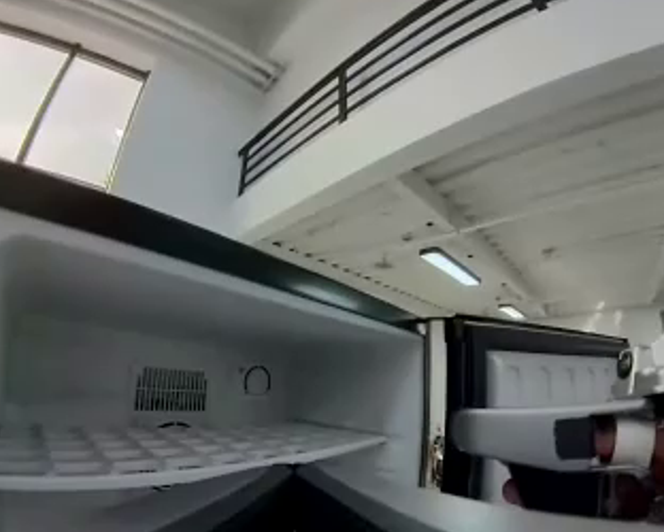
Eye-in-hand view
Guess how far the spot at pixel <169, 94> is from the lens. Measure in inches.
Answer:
126 inches.
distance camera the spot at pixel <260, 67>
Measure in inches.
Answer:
146 inches.
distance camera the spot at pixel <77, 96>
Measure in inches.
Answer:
105 inches.
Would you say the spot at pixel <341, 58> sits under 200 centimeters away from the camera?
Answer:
No.
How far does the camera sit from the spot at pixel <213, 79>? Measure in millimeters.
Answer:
3663 millimeters.
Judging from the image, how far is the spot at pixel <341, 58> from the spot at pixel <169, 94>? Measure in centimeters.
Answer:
194 centimeters.
